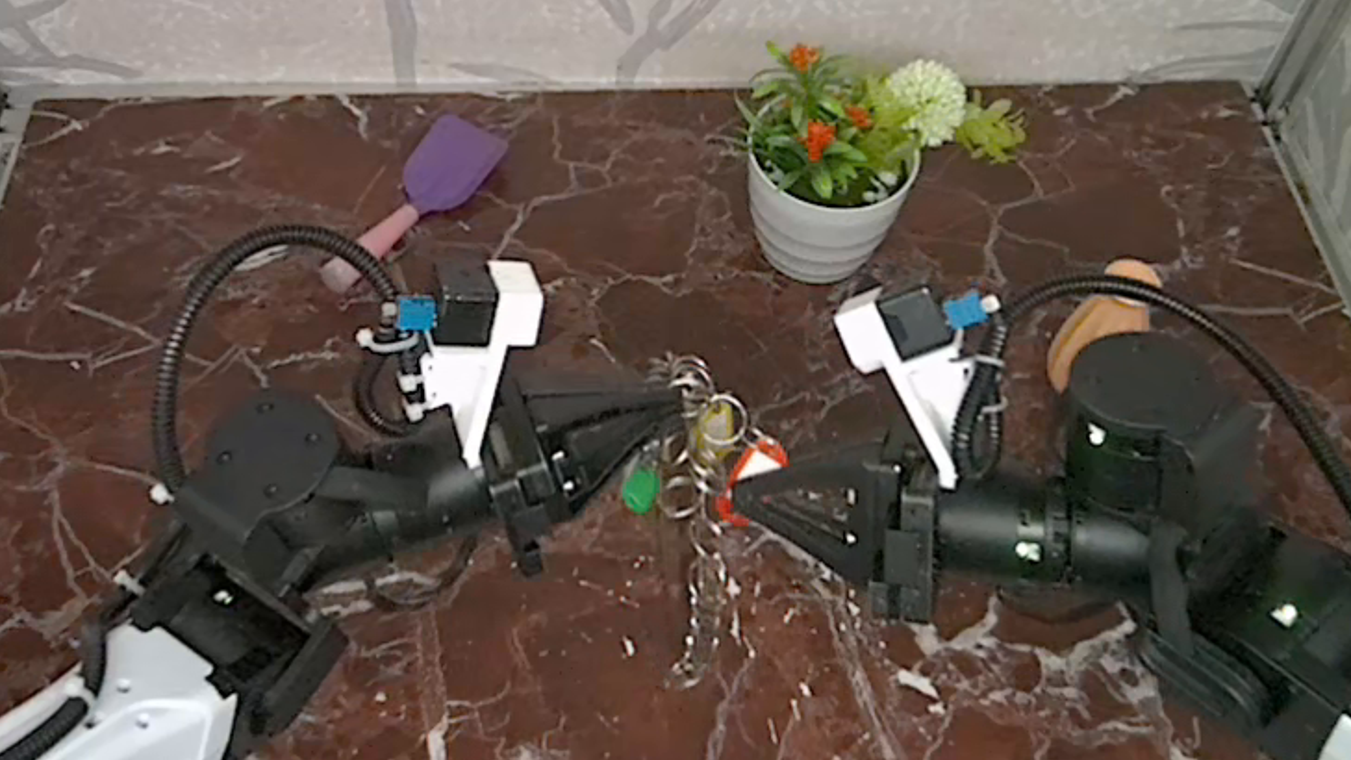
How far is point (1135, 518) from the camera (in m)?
0.56
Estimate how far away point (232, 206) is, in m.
1.16
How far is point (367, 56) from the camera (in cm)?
125.2
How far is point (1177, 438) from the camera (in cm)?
52.8
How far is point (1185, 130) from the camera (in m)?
1.21
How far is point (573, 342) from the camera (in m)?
1.07
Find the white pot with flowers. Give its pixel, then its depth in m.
(831, 160), 0.992 m
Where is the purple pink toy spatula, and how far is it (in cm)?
(451, 160), 117.5 cm
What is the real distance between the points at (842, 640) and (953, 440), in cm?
35.8
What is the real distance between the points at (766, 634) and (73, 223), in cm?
65.7
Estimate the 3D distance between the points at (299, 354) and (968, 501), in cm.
58.9
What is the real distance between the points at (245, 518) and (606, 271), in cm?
57.8
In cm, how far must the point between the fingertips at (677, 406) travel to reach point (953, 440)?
13.5
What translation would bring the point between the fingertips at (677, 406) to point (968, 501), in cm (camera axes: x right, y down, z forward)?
12.6, 3.4, -6.0
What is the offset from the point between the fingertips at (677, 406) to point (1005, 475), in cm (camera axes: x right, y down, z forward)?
14.5, 2.4, -5.3
